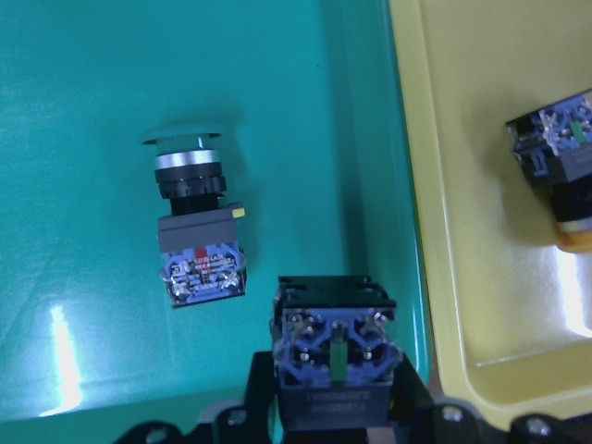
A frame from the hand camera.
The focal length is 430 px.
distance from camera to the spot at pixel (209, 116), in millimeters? 213 millimeters
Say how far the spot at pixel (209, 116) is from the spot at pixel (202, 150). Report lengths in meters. 0.036 meters
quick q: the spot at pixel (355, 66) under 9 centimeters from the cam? no
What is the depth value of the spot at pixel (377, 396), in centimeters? 11.9 centimeters
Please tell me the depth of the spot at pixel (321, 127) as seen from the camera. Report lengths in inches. 8.7 inches
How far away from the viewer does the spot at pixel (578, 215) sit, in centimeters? 21.8 centimeters
